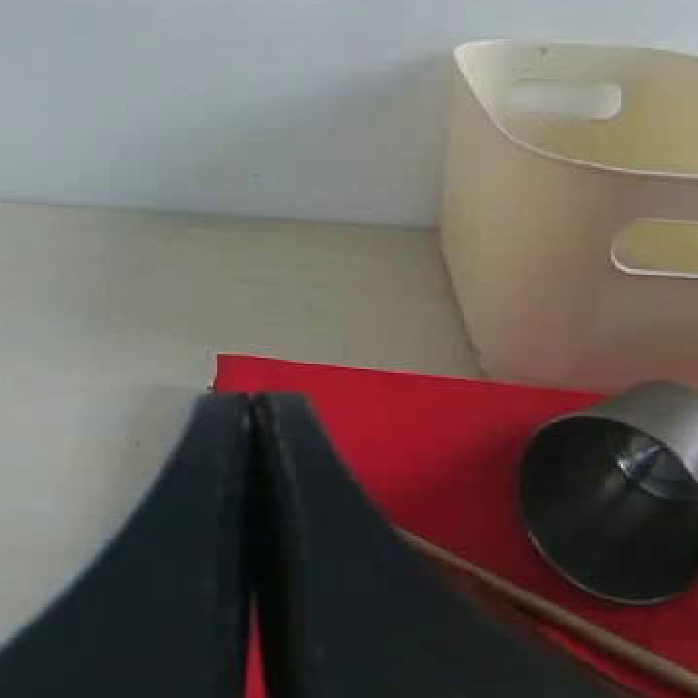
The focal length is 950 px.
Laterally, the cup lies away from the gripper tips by 16.2 cm to the right.
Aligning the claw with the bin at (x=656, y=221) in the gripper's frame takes 18.2 cm to the right and 8.4 cm down.
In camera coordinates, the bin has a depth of 42.9 cm.
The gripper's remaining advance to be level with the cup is 24.2 cm.
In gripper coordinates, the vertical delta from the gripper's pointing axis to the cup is 18.5 cm down.
